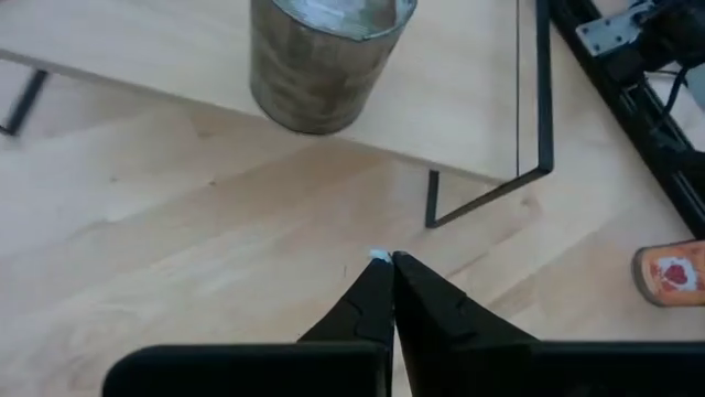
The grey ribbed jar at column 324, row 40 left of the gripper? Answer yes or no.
yes
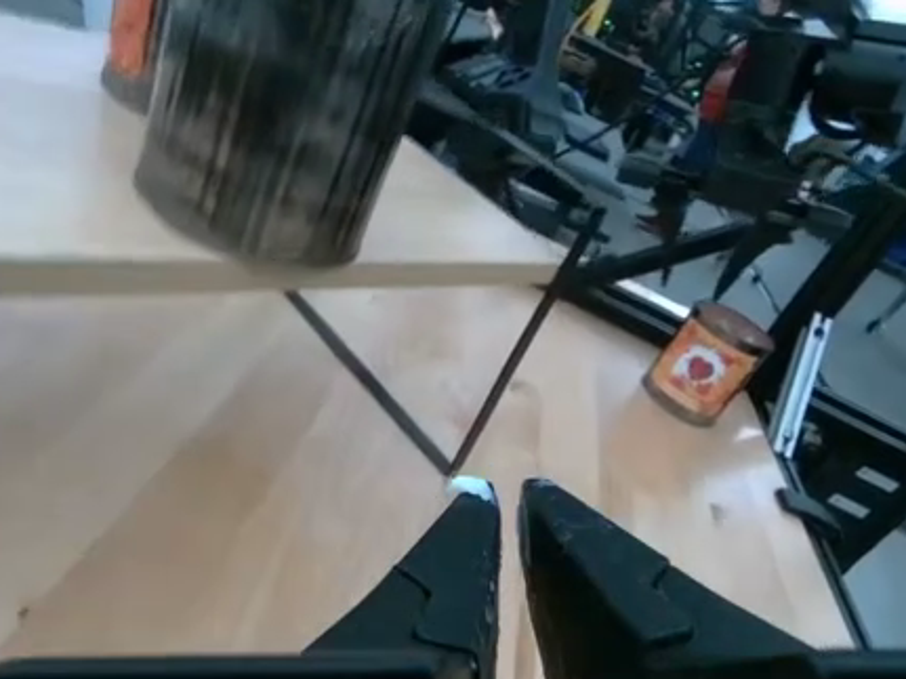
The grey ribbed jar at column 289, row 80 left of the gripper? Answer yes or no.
yes
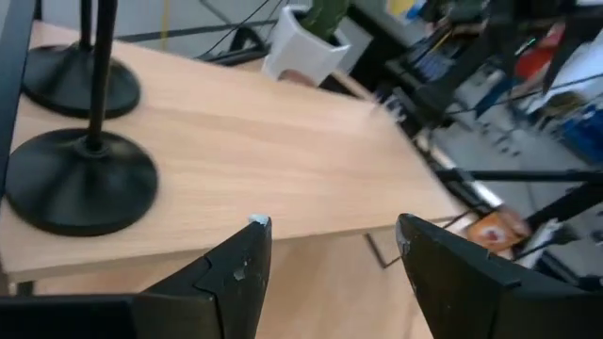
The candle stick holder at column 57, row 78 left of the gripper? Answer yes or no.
yes
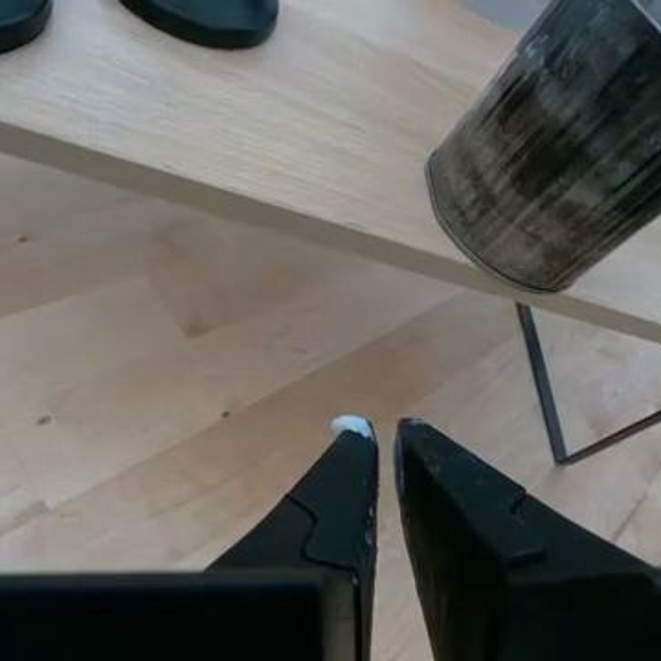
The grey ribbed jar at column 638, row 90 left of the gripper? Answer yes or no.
no
